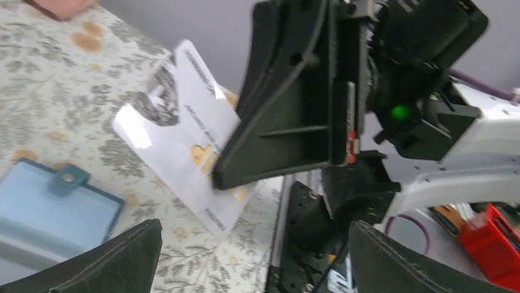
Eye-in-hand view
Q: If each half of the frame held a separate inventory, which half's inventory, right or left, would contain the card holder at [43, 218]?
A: left
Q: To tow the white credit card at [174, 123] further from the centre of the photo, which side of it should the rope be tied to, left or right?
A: left
